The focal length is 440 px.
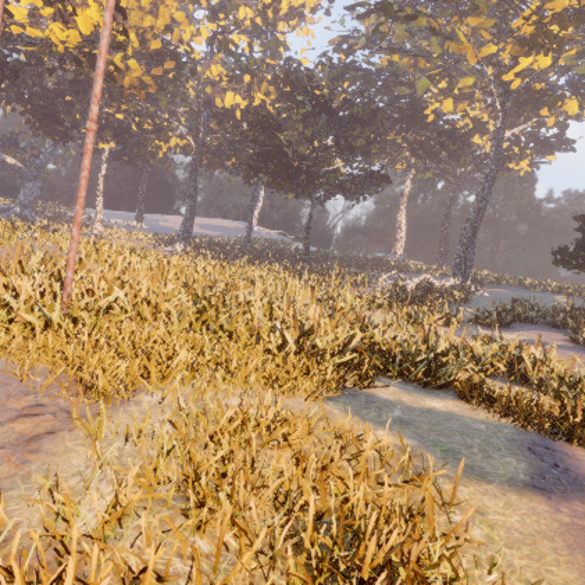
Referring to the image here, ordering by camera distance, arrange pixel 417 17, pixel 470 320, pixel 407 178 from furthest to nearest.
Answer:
pixel 407 178 > pixel 417 17 > pixel 470 320

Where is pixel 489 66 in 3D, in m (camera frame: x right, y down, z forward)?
(19.98, -23.15, 47.26)

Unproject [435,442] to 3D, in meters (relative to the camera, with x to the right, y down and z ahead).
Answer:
(1.90, 2.02, 6.12)

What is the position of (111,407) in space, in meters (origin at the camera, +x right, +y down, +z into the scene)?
(-2.26, 1.44, 5.38)

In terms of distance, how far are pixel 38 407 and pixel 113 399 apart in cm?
87

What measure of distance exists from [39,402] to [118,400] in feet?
3.32

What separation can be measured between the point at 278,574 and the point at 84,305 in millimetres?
7357

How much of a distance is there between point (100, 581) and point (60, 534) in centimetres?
54

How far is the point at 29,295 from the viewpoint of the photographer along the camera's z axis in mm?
9185

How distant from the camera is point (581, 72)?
27428mm

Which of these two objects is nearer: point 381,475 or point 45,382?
point 381,475

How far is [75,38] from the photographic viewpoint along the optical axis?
26.7 metres

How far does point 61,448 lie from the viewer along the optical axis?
14.5 feet

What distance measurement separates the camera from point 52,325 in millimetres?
7715

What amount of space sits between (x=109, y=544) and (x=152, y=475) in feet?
2.17

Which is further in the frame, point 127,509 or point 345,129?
point 345,129

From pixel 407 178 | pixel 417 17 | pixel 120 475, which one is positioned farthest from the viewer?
pixel 407 178

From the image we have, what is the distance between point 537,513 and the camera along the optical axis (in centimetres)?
469

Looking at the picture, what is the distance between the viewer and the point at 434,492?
4.63m

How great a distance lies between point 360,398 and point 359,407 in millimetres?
554

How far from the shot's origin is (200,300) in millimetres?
10524

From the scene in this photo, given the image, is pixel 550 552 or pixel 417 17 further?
pixel 417 17

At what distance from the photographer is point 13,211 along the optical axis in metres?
57.7
